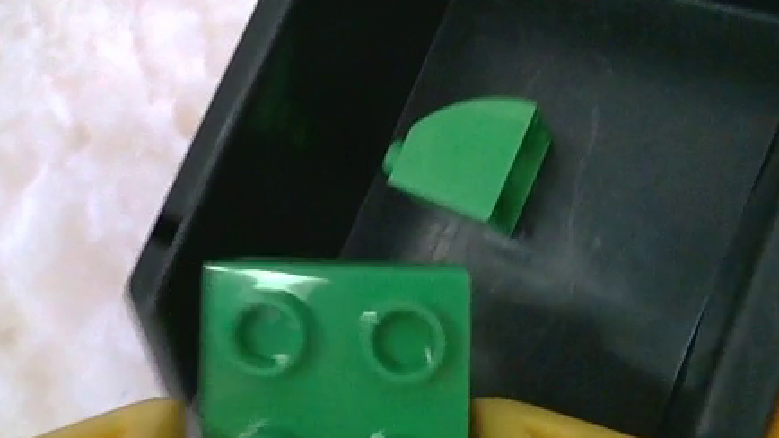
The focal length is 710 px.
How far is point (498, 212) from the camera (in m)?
0.183
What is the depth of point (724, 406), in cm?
10.8
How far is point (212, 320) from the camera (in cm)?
8.4
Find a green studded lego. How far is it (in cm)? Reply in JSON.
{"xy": [334, 365], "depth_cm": 8.1}
